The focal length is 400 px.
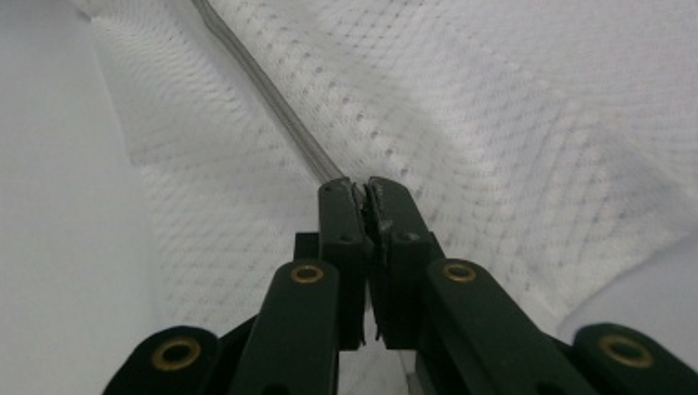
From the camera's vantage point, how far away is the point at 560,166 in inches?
5.32

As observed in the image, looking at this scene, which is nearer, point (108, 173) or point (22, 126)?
point (108, 173)

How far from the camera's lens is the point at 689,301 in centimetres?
11.2

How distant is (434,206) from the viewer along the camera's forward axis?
0.111m

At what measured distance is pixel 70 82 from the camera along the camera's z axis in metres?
0.210

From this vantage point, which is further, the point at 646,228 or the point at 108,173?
the point at 108,173

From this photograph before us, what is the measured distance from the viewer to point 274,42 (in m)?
0.142

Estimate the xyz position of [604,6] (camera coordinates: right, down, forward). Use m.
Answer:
(0.102, -0.077, 0.162)

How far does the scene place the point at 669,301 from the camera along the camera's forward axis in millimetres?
112

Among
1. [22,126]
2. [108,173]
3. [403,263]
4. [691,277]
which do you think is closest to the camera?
[403,263]

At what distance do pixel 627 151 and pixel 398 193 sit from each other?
0.296 feet

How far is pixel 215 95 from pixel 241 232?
6.8cm

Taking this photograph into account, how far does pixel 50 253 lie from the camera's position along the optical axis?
162 millimetres

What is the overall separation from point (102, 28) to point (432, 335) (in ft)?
0.807

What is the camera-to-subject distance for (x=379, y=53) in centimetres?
17.2

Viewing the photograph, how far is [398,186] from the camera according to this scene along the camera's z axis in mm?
97

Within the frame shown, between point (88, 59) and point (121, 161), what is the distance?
84 mm

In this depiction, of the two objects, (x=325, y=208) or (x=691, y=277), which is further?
(x=691, y=277)

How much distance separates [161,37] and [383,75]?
0.399 feet

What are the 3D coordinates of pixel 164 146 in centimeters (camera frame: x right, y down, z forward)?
(-7.9, -2.2, 16.8)

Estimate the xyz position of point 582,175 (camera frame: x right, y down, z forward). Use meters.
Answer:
(0.076, -0.007, 0.132)

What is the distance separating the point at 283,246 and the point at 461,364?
0.263 ft

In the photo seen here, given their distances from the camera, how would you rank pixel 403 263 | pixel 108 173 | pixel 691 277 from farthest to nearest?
pixel 108 173, pixel 691 277, pixel 403 263
